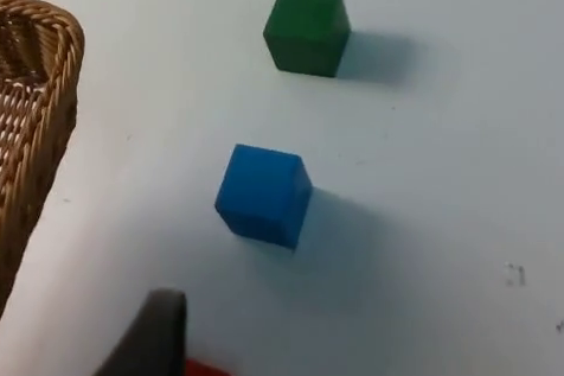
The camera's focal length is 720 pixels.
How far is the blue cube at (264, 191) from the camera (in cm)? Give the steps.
Actual span: about 6.4 cm
Edges: (252, 237), (276, 150)
Span in pixels = sqrt((276 - 252)^2 + (237 - 150)^2) = 90 px
Distance = focal length * actual span / span in pixels = 720 * 6.4 / 90 = 51.2 cm
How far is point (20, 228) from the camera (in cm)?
39.6
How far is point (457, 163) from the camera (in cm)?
50.8
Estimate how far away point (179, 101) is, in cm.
61.3
